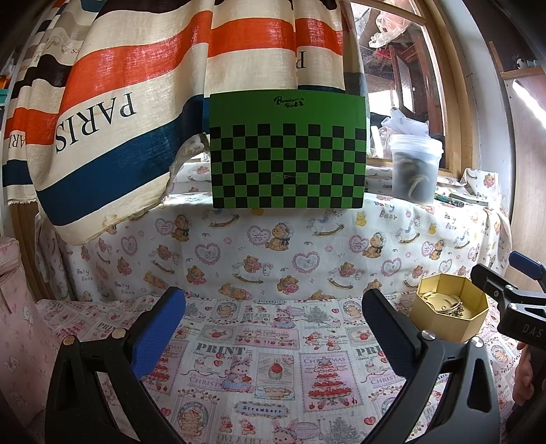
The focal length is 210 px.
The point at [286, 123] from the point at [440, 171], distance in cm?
roughly 43.6cm

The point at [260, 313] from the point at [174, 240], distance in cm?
roughly 15.3cm

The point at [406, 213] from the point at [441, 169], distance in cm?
roughly 30.2cm

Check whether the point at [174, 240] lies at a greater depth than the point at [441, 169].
no

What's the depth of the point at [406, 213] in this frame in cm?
Maybe 24.9cm.

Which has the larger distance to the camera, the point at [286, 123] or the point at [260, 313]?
The point at [260, 313] is more distant.

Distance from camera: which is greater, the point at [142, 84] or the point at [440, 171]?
The point at [440, 171], it's more distant.

